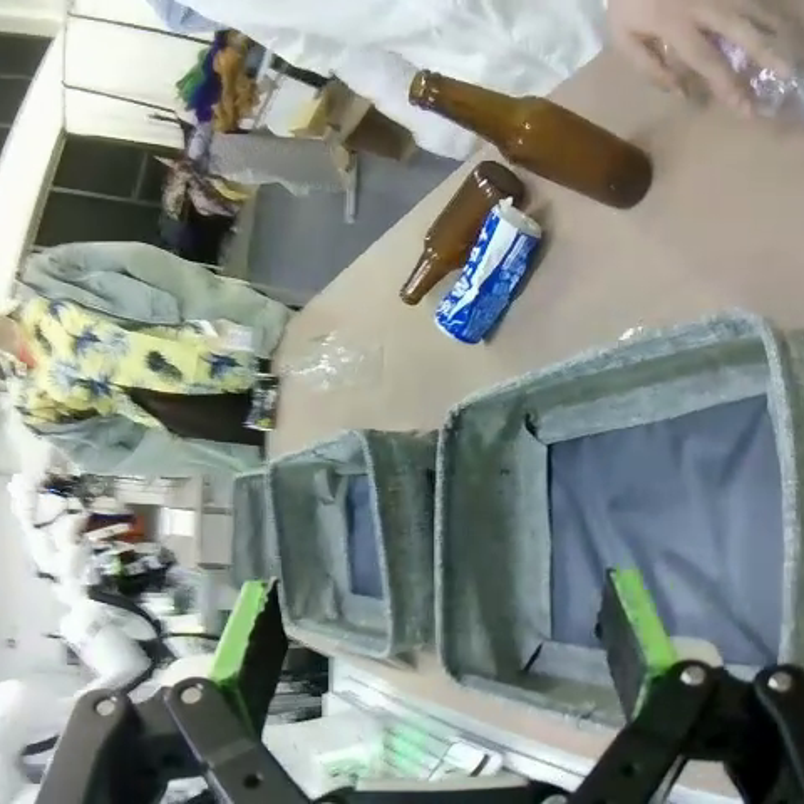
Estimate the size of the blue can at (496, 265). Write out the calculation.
Physical size ~ 13.1 cm
Opposite edges: (456, 338), (524, 214)
Size in pixels = sqrt((524 - 456)**2 + (338 - 214)**2) = 141 px
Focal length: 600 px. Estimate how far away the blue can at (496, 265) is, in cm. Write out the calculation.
Distance from the camera = focal length * physical size / size in pixels = 600 * 13.1 / 141 = 55.7 cm
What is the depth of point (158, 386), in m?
1.194
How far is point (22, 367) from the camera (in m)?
1.122
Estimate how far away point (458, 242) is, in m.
0.581
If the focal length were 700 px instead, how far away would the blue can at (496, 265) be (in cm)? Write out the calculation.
Distance from the camera = focal length * physical size / size in pixels = 700 * 13.1 / 141 = 65.0 cm
